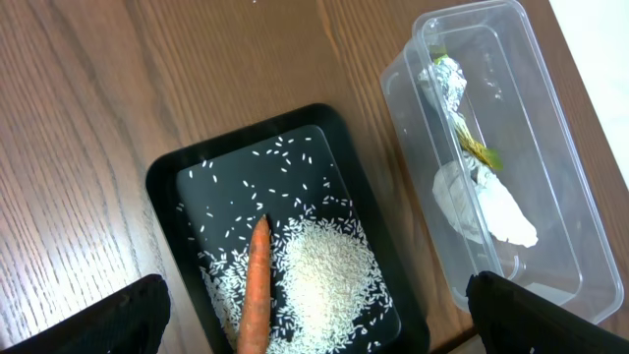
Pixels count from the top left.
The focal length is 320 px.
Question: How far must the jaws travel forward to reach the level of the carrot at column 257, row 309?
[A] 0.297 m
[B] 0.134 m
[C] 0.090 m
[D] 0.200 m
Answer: B

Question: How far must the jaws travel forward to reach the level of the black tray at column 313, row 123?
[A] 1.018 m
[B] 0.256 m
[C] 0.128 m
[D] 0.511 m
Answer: B

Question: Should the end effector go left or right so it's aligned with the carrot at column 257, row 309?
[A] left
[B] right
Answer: A

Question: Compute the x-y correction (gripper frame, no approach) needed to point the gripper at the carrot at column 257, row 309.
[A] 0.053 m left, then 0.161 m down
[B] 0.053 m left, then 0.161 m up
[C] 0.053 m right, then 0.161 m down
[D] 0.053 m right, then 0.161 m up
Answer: A

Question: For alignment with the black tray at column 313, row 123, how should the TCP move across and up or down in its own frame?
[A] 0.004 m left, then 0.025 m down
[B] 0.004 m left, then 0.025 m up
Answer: A

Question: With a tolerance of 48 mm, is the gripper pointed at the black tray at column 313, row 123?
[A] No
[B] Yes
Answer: B

